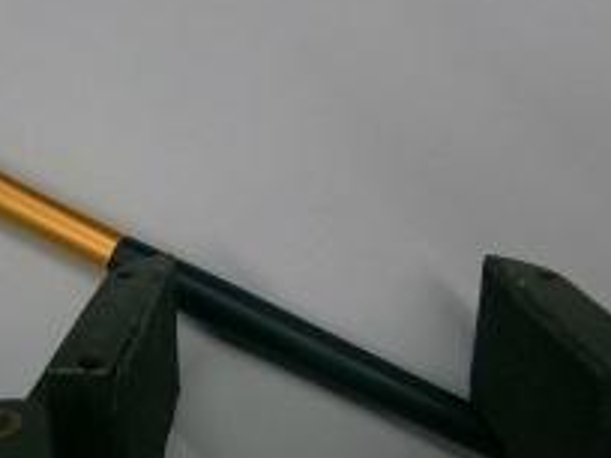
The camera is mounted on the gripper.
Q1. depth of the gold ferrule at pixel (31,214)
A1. 11.3 centimeters

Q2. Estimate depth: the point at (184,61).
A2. 13.2 centimeters

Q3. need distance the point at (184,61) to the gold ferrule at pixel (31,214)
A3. 4.4 centimeters

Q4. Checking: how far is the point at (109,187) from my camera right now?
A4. 12.0 centimeters

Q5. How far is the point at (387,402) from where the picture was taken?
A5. 10.3 centimeters

